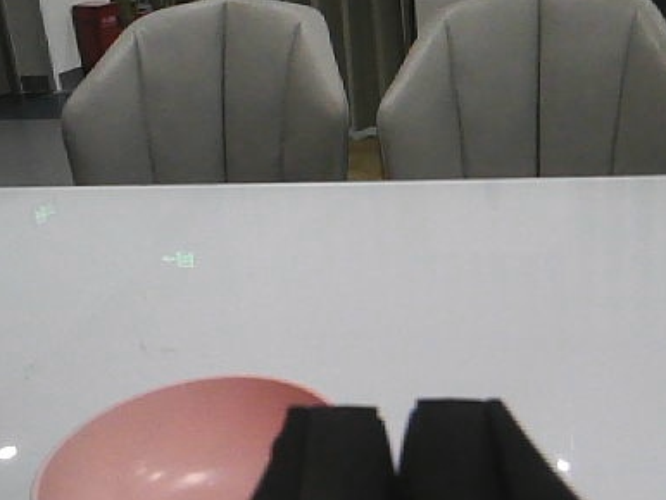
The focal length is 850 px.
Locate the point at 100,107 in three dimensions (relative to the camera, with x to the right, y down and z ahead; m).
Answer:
(-0.373, -0.230, 1.391)

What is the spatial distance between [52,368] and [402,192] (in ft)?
1.432

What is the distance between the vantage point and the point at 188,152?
4.774ft

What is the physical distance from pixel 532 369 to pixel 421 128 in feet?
2.538

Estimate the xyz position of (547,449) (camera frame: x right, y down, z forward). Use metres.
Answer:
(0.115, 0.107, 0.453)

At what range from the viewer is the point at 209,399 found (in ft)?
1.425

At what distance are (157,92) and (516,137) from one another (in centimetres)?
59.9

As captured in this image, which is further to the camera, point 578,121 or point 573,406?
point 578,121

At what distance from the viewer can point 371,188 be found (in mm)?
929

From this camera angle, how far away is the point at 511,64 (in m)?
1.290

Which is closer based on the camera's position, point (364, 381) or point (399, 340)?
point (364, 381)

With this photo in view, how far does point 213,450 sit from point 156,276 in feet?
1.059

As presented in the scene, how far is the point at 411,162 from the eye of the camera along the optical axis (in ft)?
4.140

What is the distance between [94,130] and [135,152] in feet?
0.251

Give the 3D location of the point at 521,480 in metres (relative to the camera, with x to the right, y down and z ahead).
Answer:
(0.020, 0.025, 0.091)

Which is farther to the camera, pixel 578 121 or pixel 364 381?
pixel 578 121

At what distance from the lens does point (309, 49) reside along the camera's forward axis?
4.419 ft

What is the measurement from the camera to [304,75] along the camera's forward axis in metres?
1.336

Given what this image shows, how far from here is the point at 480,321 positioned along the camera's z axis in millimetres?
603

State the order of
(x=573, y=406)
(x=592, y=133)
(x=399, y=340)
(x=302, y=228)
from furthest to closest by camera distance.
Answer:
(x=592, y=133), (x=302, y=228), (x=399, y=340), (x=573, y=406)

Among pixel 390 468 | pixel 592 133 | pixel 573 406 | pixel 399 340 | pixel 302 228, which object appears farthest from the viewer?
pixel 592 133

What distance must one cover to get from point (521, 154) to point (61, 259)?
76.2 centimetres

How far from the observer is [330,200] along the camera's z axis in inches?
35.41
